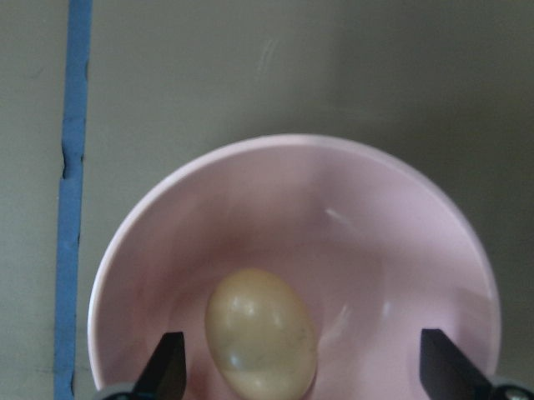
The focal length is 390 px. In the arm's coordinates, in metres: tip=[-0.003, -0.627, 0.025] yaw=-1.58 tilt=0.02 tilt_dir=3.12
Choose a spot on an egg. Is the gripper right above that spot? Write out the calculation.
Egg: pixel (260, 333)
Where the gripper would land: (299, 339)
Offset right in the picture: about -0.016 m
Offset up in the picture: about 0.006 m
Picture right, in the arm's axes = (cos(yaw), sin(yaw)) = (cos(-1.58), sin(-1.58)) = (-0.009, -1.000)
Picture up, in the arm's axes = (-sin(yaw), cos(yaw)) = (1.000, -0.009)
Move = offset right * picture right + offset up * picture up = -0.016 * (-0.009, -1.000) + 0.006 * (1.000, -0.009) = (0.006, 0.016) m
Goal = tip + move = (-0.003, -0.627) + (0.006, 0.016) = (0.003, -0.611) m
Distance to move = sqrt(0.006^2 + 0.016^2) = 0.017 m
Lined up (within 0.02 m)? 0.017 < 0.02, so yes
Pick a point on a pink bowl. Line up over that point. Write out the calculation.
Pink bowl: pixel (385, 260)
Where the gripper would land: (299, 339)
Offset right in the picture: about 0.038 m
Offset up in the picture: about 0.030 m
Picture right, in the arm's axes = (cos(yaw), sin(yaw)) = (cos(-1.58), sin(-1.58)) = (-0.009, -1.000)
Picture up, in the arm's axes = (-sin(yaw), cos(yaw)) = (1.000, -0.009)
Move = offset right * picture right + offset up * picture up = 0.038 * (-0.009, -1.000) + 0.030 * (1.000, -0.009) = (0.030, -0.038) m
Goal = tip + move = (-0.003, -0.627) + (0.030, -0.038) = (0.027, -0.665) m
Distance to move = sqrt(0.030^2 + (-0.038)^2) = 0.048 m
Lined up to begin with (within 0.02 m)? 0.048 >= 0.02, so no
